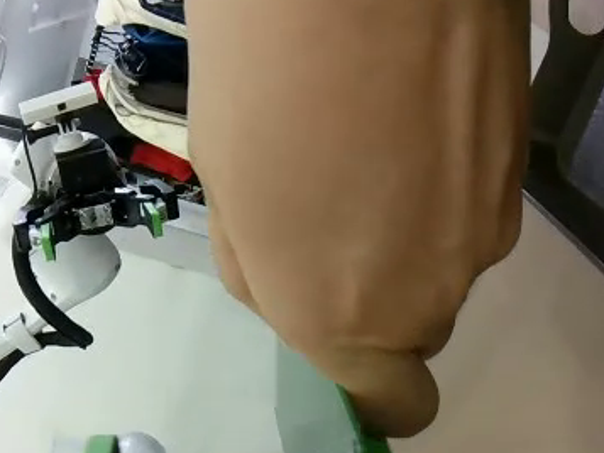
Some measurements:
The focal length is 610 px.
Query: Find the depth of point x=68, y=442. Answer in feet.
Result: 6.5
Query: Which sits further from the lens, point x=60, y=222 or point x=148, y=443?
Result: point x=148, y=443
Query: quick q: point x=471, y=359 farther from cam than point x=39, y=58?
Result: no
Query: Report the depth value at point x=119, y=71. Answer in feet.
Result: 5.6
Query: Point x=132, y=399 — depth (feet)?
Result: 6.3
Query: Give the 3D distance separating point x=39, y=58 and point x=119, y=71. Answer in feet.
Result: 11.6
Query: Between point x=68, y=442 and point x=471, y=359, what's the distance (feet)?
Result: 6.2
Query: If you measured straight from point x=132, y=399 to point x=148, y=443 with a ruler, what would you get (feet)?
Result: 3.9
